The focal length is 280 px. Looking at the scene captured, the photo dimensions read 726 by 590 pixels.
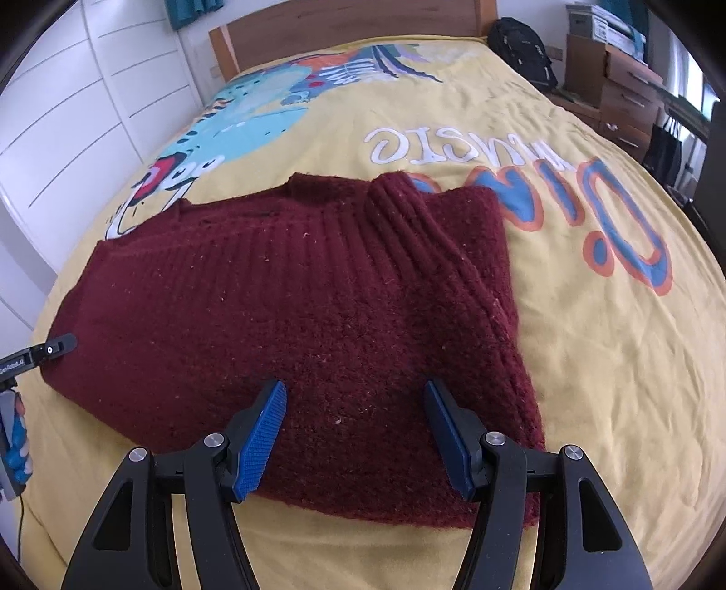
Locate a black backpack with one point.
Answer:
(521, 49)

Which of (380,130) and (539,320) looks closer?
(539,320)

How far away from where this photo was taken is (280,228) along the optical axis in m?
0.199

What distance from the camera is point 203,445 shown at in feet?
0.221

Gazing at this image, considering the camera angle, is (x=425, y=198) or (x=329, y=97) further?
(x=329, y=97)

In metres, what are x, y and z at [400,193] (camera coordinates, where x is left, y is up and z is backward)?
(-0.030, 0.083, -0.184)

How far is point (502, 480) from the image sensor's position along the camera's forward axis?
55 mm

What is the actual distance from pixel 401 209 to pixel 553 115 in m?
0.590

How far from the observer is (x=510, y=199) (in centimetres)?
21.0

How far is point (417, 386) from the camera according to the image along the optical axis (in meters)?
0.117

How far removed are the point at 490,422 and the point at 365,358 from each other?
0.064 metres

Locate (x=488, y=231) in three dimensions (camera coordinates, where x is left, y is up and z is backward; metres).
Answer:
(-0.085, 0.051, -0.163)

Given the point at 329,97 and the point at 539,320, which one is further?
the point at 329,97

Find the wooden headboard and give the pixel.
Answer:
[344,27]

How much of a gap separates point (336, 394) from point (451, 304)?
0.233 ft

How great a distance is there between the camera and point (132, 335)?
0.167 meters

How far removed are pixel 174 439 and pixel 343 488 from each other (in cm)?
9.7

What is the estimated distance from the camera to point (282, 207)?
0.758 feet

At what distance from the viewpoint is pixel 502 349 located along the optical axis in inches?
4.54
